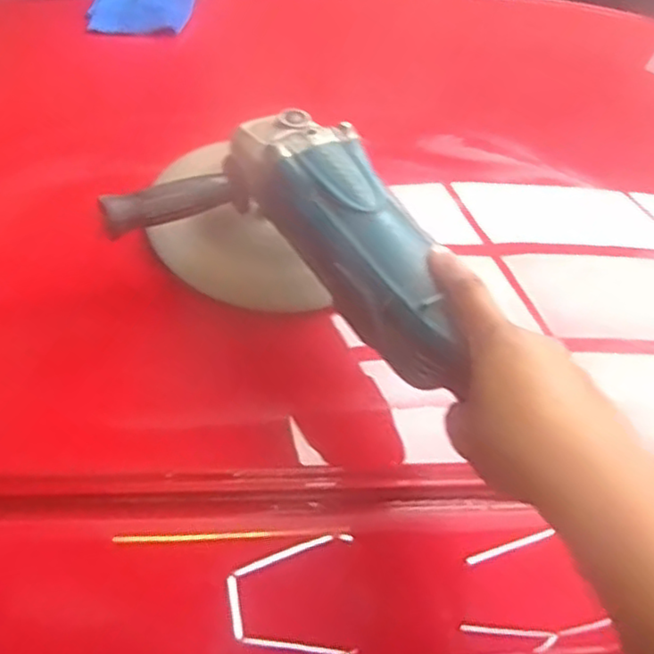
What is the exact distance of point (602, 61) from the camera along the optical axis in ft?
7.521

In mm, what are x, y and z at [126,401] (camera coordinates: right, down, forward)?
(-164, 61, 529)

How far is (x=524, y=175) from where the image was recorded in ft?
2.649

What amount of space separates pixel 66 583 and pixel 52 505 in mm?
53

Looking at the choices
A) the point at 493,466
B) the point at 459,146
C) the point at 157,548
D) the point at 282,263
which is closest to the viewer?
the point at 493,466

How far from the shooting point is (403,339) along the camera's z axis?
45.6cm

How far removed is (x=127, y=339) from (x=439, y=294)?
27.4 centimetres

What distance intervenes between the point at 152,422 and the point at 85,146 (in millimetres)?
333

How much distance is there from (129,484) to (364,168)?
0.983 feet

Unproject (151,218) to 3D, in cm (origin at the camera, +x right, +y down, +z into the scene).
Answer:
(-13.7, -8.5, 49.4)

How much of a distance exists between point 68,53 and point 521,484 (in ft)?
2.497

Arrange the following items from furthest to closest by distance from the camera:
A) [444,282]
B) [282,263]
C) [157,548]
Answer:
1. [282,263]
2. [157,548]
3. [444,282]

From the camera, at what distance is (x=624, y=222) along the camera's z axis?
2.461 m

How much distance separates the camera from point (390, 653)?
0.535m

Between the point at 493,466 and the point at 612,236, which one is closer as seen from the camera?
the point at 493,466

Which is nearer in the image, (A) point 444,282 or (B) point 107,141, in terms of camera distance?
(A) point 444,282

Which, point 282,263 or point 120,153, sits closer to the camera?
point 282,263

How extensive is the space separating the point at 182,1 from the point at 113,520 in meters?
0.771

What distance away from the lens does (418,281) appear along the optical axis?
0.453 m

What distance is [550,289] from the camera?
72.37 inches

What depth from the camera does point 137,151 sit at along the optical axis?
0.692m

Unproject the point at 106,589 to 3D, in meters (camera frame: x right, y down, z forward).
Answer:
(-0.153, 0.179, 0.463)

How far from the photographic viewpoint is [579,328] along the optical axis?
183.0cm
